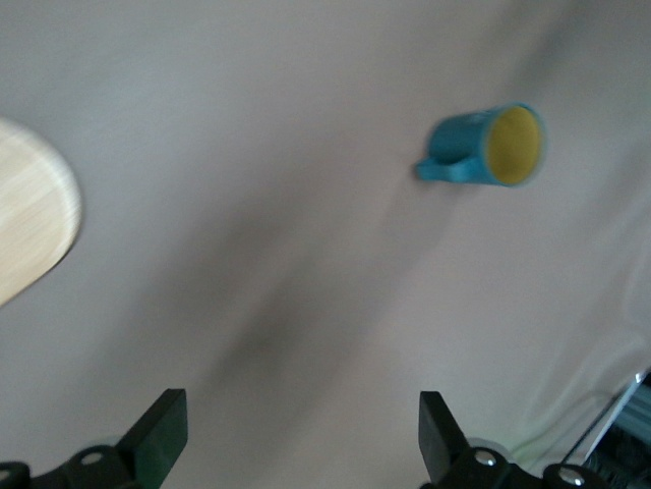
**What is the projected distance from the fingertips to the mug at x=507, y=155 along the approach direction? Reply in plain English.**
The remaining forward travel before the fingers are even with the mug at x=507, y=155 is 26.9 cm.

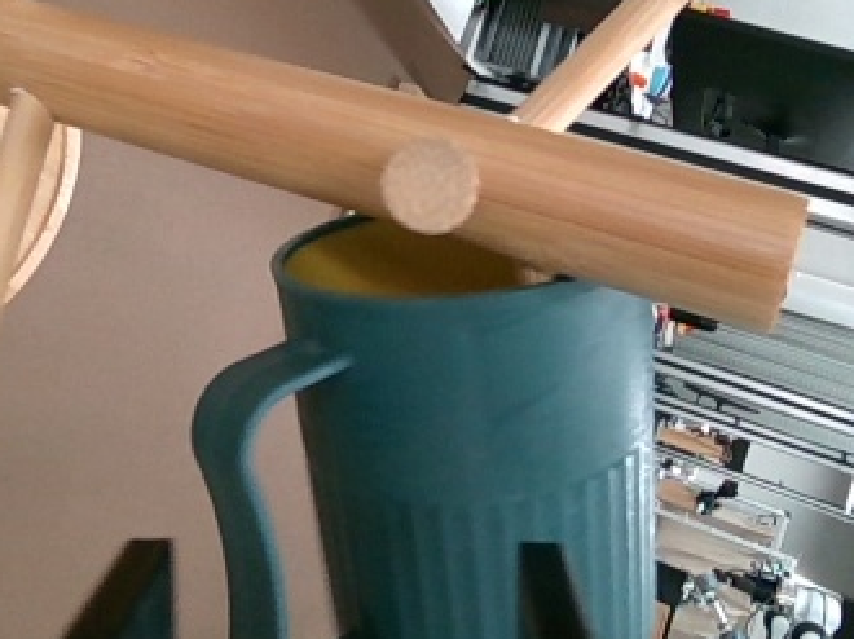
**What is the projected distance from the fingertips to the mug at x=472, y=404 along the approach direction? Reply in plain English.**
The remaining forward travel before the fingers are even with the mug at x=472, y=404 is 1.9 cm.

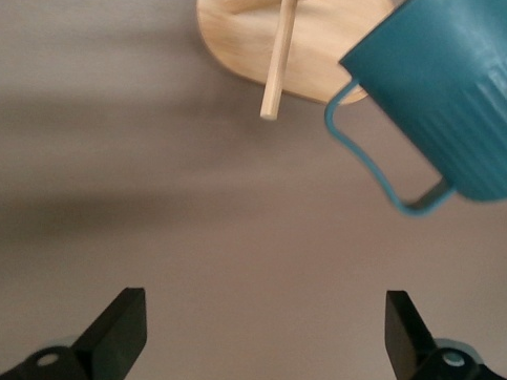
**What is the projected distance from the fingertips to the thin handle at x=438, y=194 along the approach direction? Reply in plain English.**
The remaining forward travel before the fingers are even with the thin handle at x=438, y=194 is 4.6 cm.

